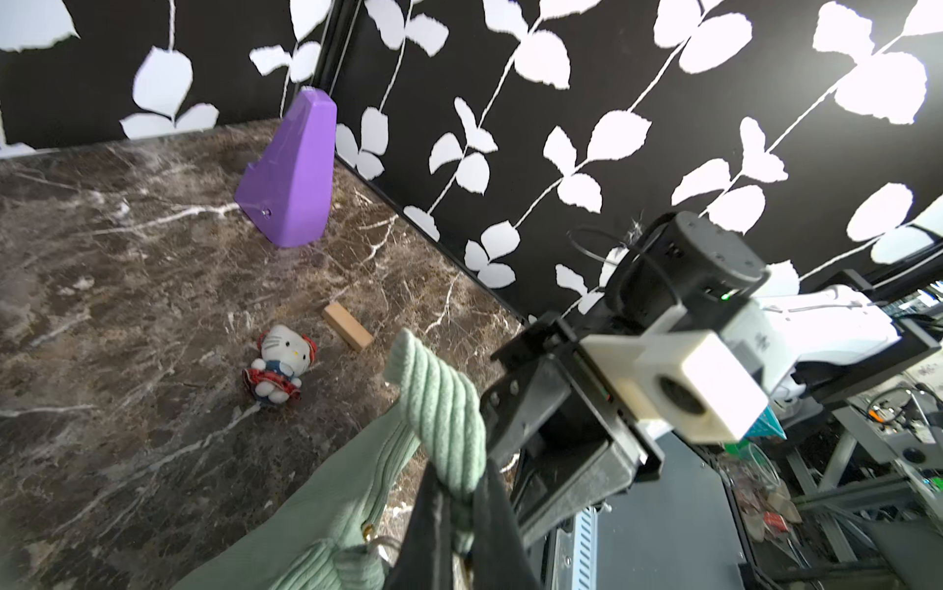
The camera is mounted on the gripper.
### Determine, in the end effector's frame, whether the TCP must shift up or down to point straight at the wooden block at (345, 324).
down

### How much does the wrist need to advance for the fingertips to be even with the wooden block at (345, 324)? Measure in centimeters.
around 32.6 cm

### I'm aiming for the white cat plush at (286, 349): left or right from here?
left

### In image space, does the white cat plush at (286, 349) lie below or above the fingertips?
above

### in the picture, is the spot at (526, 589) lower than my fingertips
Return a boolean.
true

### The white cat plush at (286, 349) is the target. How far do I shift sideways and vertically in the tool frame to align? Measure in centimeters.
left: 19.6 cm / down: 13.6 cm

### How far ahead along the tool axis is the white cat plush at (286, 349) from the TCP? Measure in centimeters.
around 23.6 cm

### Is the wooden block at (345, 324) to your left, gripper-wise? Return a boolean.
true

